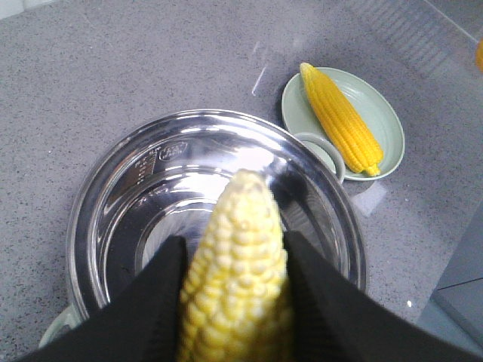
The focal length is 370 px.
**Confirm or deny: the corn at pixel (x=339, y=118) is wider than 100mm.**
No.

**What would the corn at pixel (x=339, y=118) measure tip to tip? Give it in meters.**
0.192

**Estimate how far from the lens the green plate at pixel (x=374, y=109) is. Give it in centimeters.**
58.6

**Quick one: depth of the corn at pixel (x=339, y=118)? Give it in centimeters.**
51.4

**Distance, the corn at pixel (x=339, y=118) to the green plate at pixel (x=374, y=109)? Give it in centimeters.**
10.6

